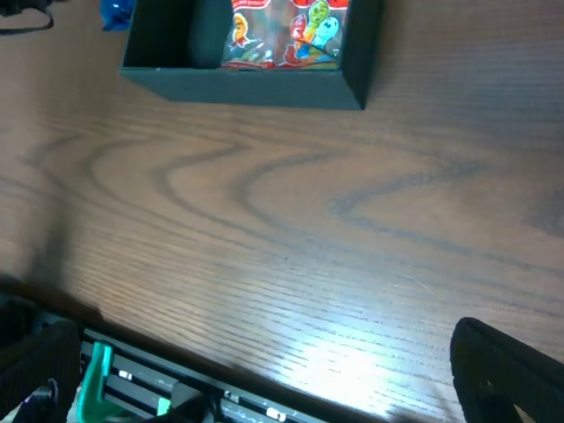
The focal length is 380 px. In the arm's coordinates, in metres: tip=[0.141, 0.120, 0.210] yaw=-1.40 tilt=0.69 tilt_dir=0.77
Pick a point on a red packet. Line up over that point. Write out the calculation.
Red packet: at (288, 31)
Where the gripper would land: (382, 287)
Error right in the image ≈ -0.067 m
Error up in the image ≈ 0.218 m
Image right, in the arm's axes = (cos(yaw), sin(yaw)) = (cos(-1.40), sin(-1.40)) = (0.170, -0.985)
Image up, in the arm's axes = (-sin(yaw), cos(yaw)) = (0.985, 0.170)
Move = error right * image right + error up * image up = -0.067 * (0.170, -0.985) + 0.218 * (0.985, 0.170) = (0.203, 0.103) m
Target = tip + move = (0.141, 0.120) + (0.203, 0.103) = (0.344, 0.223) m
Length of the move = sqrt(0.203^2 + 0.103^2) = 0.228 m
Lined up already (within 0.02 m)? 0.228 >= 0.02, so no
